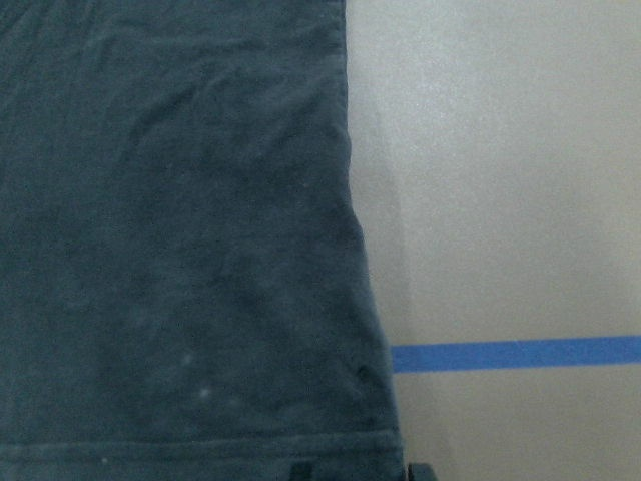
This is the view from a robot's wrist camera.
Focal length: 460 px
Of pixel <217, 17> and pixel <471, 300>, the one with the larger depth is pixel <217, 17>.
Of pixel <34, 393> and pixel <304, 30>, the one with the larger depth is pixel <304, 30>.
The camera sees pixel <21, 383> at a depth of 17.2 centimeters.
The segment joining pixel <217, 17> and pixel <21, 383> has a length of 19.1 centimeters.
